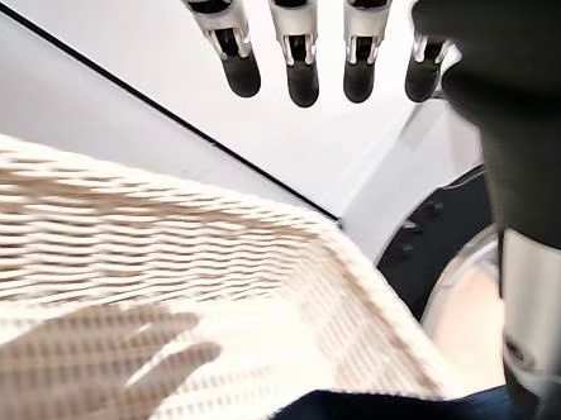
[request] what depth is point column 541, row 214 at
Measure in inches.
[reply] Looks like 2.3 in.
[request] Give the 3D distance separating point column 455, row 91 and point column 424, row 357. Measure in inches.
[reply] The distance is about 9.0 in.
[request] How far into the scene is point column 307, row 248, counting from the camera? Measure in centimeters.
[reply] Somewhere near 29.2 cm.
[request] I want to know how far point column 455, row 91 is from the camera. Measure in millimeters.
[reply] Approximately 61 mm.
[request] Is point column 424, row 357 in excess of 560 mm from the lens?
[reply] no
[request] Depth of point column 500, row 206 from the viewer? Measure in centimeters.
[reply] Maybe 6.6 cm.
